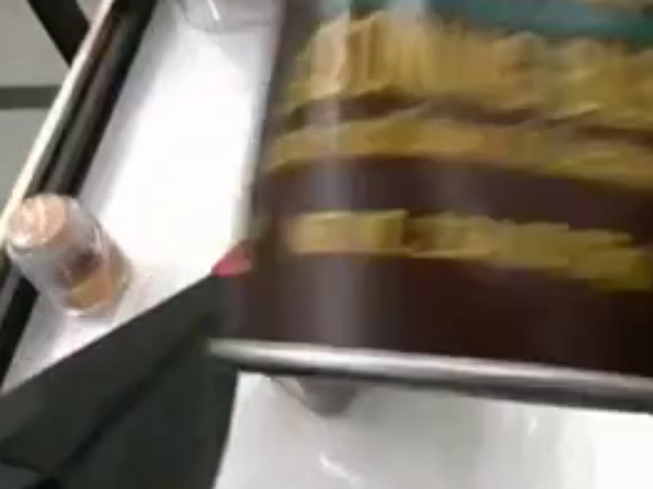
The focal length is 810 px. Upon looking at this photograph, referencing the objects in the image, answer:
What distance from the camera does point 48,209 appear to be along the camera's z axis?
1.254 ft

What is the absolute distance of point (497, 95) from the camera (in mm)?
72

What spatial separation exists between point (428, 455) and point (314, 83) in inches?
11.31

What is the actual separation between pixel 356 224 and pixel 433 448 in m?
0.286

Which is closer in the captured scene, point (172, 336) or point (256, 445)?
point (172, 336)

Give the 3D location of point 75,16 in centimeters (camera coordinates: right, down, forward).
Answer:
(-17.3, -15.9, 56.1)

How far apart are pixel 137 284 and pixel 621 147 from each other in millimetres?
374

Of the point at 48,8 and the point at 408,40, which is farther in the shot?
the point at 48,8

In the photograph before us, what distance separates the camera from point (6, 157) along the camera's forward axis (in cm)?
177.0

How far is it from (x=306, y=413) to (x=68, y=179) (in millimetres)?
201

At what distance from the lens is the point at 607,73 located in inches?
2.83

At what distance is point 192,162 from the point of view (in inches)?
18.06

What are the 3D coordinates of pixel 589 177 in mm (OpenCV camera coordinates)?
(24, -6, 71)

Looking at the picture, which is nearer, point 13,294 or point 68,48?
point 13,294

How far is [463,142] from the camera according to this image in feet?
0.236

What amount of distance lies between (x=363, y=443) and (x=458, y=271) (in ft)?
0.958

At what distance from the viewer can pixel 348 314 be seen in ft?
0.238

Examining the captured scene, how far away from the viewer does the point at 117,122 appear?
490 millimetres

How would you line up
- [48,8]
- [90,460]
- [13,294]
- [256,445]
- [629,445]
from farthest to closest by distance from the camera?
1. [48,8]
2. [13,294]
3. [256,445]
4. [629,445]
5. [90,460]

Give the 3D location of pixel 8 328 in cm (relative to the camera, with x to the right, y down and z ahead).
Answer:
(-15.6, 4.1, 41.8)

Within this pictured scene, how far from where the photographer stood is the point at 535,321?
0.228 ft

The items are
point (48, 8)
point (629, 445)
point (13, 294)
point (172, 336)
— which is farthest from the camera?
point (48, 8)
